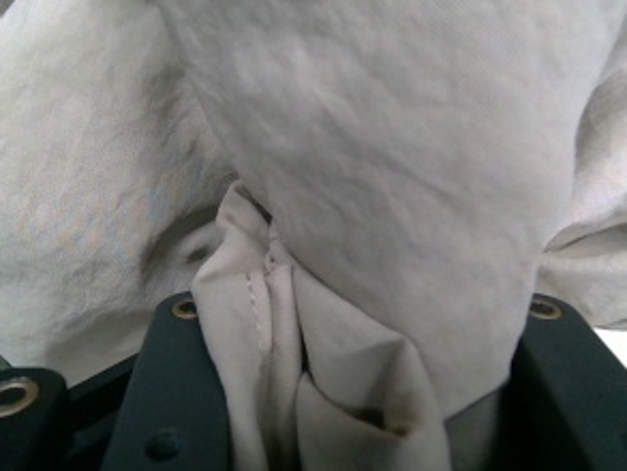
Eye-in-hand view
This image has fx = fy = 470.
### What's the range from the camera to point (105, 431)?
0.068 meters

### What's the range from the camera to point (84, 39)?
0.093 meters

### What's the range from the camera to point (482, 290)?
0.064 meters

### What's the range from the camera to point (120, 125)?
0.095 meters

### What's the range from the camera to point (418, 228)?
0.063 meters

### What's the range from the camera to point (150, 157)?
0.097 meters

